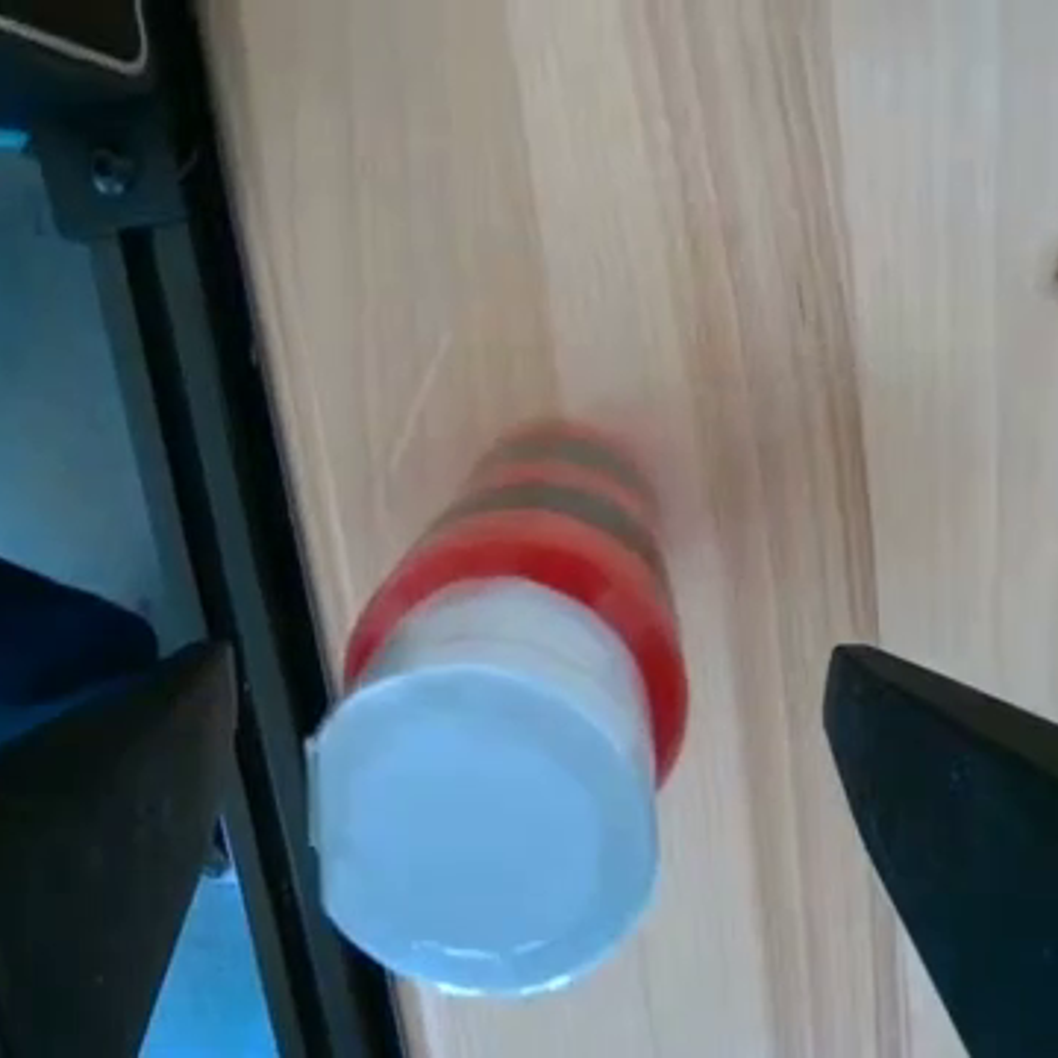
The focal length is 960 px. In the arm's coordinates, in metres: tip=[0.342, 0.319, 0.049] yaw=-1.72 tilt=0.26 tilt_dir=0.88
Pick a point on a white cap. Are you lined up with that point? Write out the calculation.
White cap: pixel (498, 794)
Where the gripper would land: (543, 684)
Gap right in the picture ~ 0.003 m
Gap up in the picture ~ 0.009 m (as if seen from straight overhead; perspective puts the point's pixel below the landing spot)
Picture right, in the arm's axes = (cos(yaw), sin(yaw)) = (cos(-1.72), sin(-1.72)) = (-0.149, -0.989)
Picture up, in the arm's axes = (-sin(yaw), cos(yaw)) = (0.989, -0.149)
Move = gap right * picture right + gap up * picture up = 0.003 * (-0.149, -0.989) + 0.009 * (0.989, -0.149) = (0.008, -0.004) m
Target = tip + move = (0.342, 0.319) + (0.008, -0.004) = (0.350, 0.315) m
Distance to move = sqrt(0.008**2 + (-0.004)**2) = 0.009 m
Lined up (within 0.02 m)? 0.009 < 0.02, so yes
